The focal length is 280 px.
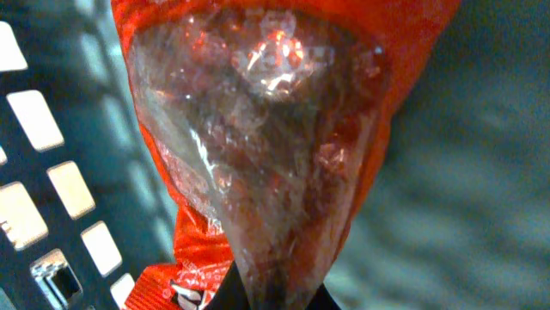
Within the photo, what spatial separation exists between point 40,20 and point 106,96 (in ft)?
0.121

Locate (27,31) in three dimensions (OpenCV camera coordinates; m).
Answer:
(-0.102, -0.051, 0.114)

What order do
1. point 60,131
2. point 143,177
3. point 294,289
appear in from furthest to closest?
point 143,177
point 60,131
point 294,289

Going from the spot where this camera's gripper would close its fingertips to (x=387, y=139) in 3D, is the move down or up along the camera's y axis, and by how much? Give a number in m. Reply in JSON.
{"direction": "up", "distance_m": 0.039}

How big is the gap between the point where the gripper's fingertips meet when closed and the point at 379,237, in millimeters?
50

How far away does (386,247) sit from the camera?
11.8cm

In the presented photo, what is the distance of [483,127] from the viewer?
0.090 m

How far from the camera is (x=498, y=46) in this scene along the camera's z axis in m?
0.081

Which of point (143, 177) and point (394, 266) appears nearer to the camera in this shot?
point (394, 266)

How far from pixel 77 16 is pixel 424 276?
185 mm

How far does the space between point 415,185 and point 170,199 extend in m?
0.119

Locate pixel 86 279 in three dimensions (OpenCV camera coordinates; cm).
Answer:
(-9.1, 5.9, 13.2)

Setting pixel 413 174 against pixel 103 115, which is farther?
pixel 103 115

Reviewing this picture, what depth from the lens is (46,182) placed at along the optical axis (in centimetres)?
12.0

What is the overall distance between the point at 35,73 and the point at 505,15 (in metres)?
0.172

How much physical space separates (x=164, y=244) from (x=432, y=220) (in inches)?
5.43

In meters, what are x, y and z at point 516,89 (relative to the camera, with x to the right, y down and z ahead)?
(0.073, -0.020, 0.084)

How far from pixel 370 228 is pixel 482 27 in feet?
0.263

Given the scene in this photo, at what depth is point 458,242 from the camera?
0.107 m

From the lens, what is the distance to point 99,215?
5.44 inches

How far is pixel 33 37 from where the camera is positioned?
0.115 metres

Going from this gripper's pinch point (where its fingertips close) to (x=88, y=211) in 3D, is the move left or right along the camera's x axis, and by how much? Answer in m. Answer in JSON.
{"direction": "left", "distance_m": 0.090}

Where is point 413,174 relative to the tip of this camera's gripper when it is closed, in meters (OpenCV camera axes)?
(0.052, -0.027, 0.008)

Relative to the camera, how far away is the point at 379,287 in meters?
0.127

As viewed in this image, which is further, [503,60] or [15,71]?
[15,71]

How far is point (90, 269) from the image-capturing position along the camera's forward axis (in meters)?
0.134

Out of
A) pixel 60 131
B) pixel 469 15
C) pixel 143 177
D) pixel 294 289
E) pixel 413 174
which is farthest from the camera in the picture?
pixel 143 177
